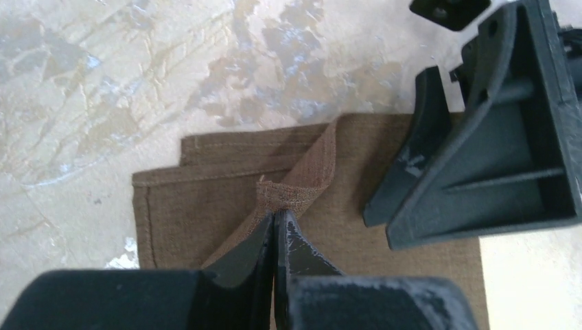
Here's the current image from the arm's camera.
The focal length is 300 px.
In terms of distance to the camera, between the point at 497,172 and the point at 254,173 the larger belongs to the point at 254,173.
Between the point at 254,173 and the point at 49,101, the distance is 13 cm.
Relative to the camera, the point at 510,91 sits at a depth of 13 cm.
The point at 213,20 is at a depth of 21 cm.
